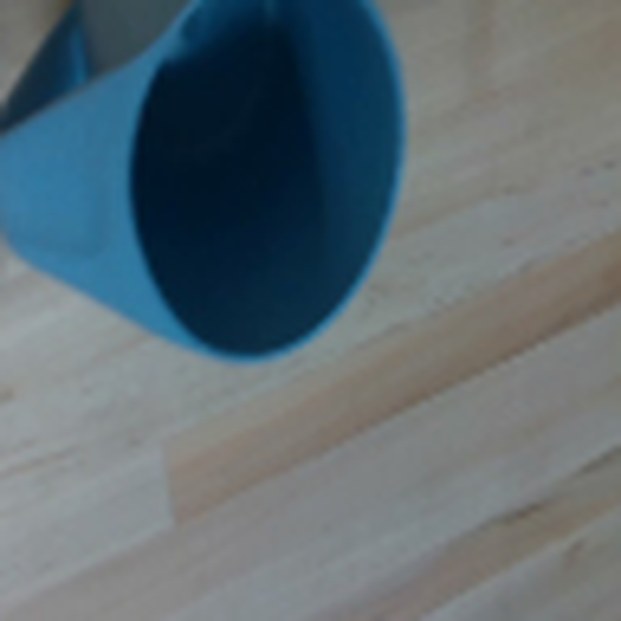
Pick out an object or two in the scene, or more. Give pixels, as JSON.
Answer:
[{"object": "blue cup", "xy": [229, 158]}]

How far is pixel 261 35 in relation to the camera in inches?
12.60

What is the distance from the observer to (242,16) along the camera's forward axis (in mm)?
315

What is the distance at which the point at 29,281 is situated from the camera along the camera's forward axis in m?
0.317

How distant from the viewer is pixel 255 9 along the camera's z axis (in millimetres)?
316

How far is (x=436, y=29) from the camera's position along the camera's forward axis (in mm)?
347

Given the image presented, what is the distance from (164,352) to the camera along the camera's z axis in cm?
34.8

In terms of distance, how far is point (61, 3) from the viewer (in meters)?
0.291

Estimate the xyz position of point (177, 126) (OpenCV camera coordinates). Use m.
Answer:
(-0.053, -0.055, 0.321)

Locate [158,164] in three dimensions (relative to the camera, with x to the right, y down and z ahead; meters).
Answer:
(-0.060, -0.043, 0.317)

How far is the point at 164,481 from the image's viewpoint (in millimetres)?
369
